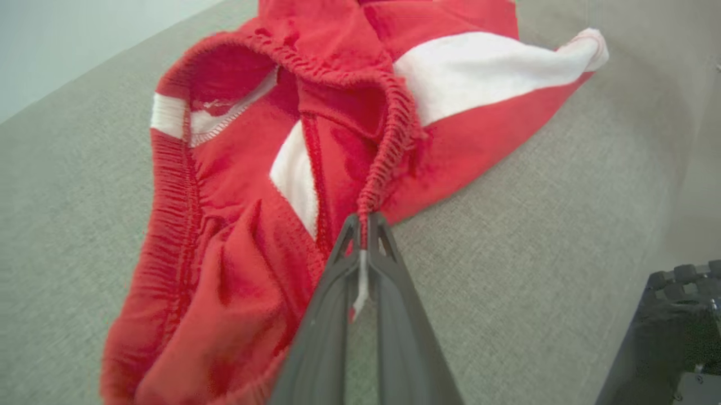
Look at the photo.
Can you tell how far the gathered red waistband @ (388,140) is from the camera in cm?
11.8 cm

what is distance of the point at (264,33) to the camera
Answer in cm.
14.3 cm

Estimate how far from the lens the point at (94,362) is. Answer in cm.
10.6 cm

How far from the camera would you say the point at (470,96) is in cm?
14.0 cm

So how far away from us is the point at (501,327) in this picture in cm?
12.2 cm

Straight-line distance, the gathered red waistband @ (388,140) to the point at (70,203) in cm?
17.8 cm

Would you say the point at (188,285) or the point at (70,203) is farther from the camera?
the point at (70,203)

